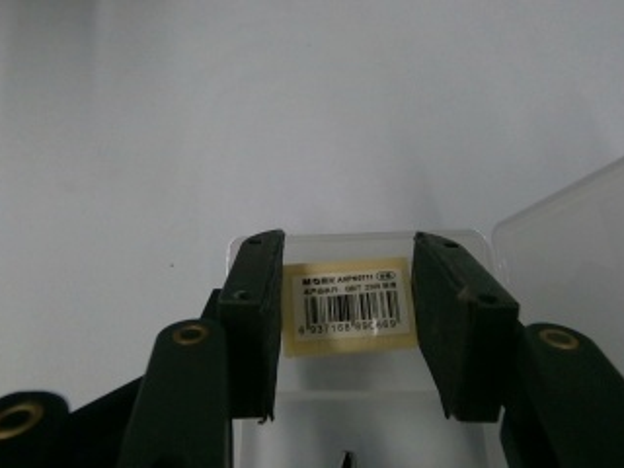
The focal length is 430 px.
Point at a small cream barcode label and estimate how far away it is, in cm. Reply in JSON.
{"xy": [348, 297], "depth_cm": 8.6}
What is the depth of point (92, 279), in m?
0.143
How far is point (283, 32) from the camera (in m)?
0.182
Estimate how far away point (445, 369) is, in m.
0.074
